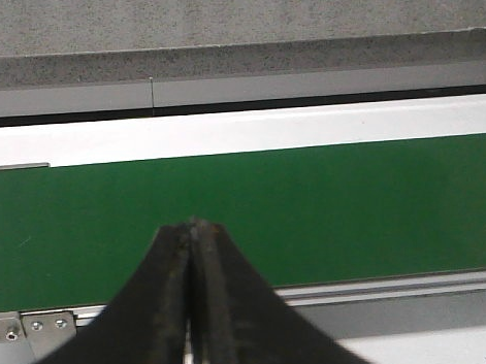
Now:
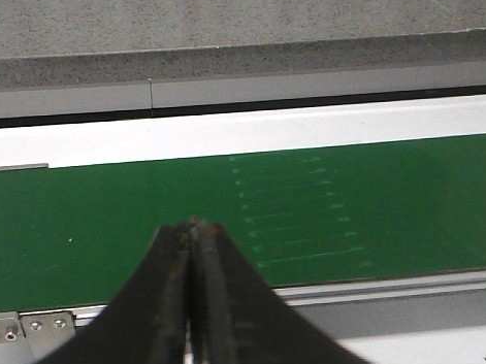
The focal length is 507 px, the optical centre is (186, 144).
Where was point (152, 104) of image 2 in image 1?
[153, 103]
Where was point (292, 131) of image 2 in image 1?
[293, 130]
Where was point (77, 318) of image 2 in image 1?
[78, 317]
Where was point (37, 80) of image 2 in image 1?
[38, 79]
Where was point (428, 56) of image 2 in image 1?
[430, 55]
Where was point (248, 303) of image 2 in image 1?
on the gripper
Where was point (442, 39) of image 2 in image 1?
[443, 38]
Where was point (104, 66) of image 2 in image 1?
[105, 65]
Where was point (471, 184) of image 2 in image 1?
[472, 184]
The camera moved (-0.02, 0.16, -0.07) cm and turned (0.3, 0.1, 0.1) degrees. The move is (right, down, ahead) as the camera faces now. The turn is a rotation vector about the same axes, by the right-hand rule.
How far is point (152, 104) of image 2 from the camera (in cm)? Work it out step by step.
In image 1: (153, 103)
Lens distortion: small
Corrected for the turn = (153, 103) rotated by (-0.3, -0.1, -0.1) degrees = (152, 106)
Disparity in y = 106 − 104 = 2 px, too small to triangulate
Depth ≈ 63.9 cm
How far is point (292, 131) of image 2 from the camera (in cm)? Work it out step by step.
In image 1: (293, 130)
Lens distortion: small
Corrected for the turn = (293, 130) rotated by (-0.3, -0.1, -0.1) degrees = (292, 132)
Disparity in y = 132 − 131 = 1 px, too small to triangulate
Depth ≈ 61.4 cm
